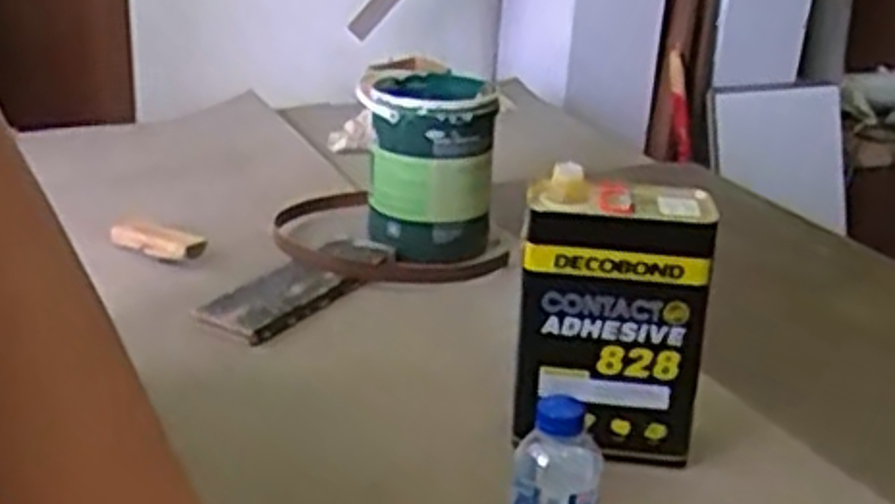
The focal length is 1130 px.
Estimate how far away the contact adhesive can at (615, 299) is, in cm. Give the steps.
Edge pixels: (645, 184), (611, 459)
Real size ≈ 25.9 cm
Size in the image = √((645 − 611)² + (459 − 184)²) = 277 px
Depth = focal length × real size / size in the image = 1130 × 25.9 / 277 = 105.7 cm
